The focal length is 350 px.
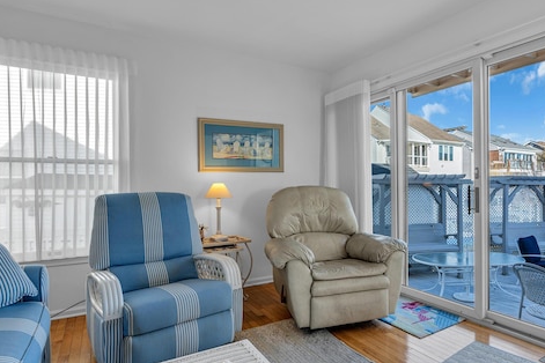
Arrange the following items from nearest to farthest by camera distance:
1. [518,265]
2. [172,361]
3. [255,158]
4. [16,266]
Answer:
[172,361] < [16,266] < [518,265] < [255,158]

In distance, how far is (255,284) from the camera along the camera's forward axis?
3945 millimetres

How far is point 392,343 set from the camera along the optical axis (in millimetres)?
2367

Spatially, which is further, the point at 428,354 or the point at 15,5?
the point at 15,5

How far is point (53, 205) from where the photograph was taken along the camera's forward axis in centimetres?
314

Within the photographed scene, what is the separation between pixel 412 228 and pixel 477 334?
1190 mm

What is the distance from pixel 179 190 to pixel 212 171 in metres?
0.38

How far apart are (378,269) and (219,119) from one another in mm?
2246

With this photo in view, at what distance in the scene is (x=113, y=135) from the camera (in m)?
3.36

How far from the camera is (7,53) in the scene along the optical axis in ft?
9.81

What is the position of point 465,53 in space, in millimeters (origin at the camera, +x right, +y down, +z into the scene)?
(1559, -1031, 2683)

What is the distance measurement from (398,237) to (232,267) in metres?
1.91

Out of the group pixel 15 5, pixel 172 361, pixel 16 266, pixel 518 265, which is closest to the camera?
pixel 172 361

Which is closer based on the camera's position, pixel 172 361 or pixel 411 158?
pixel 172 361

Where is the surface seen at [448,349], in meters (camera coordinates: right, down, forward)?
(1.18, 1.13, 2.22)

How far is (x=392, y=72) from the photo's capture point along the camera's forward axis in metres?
3.42

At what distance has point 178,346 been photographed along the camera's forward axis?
209cm

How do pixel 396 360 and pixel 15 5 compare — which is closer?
pixel 396 360

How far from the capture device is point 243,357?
1483 millimetres

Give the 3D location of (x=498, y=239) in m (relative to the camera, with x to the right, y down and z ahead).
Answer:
(1.78, 0.46, 2.59)

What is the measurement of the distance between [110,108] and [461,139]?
10.3ft

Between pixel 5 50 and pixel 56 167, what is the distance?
96 cm

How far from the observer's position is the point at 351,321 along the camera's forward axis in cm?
259
